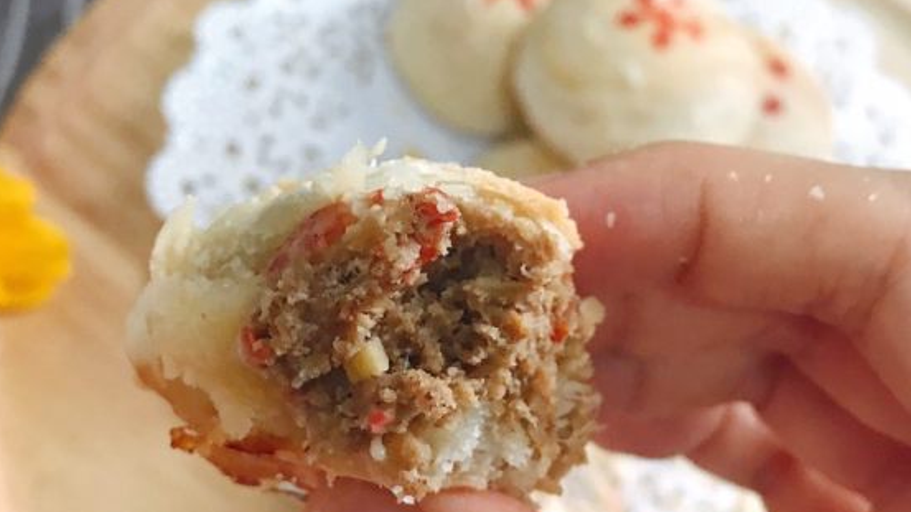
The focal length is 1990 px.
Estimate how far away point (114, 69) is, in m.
0.348
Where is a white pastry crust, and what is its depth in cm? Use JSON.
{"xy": [262, 404], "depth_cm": 24.2}
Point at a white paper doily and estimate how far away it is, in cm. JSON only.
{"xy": [351, 84], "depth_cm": 35.3}
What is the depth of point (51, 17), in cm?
36.5
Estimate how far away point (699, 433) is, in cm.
31.0
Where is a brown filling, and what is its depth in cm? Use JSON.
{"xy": [415, 318], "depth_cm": 24.0}
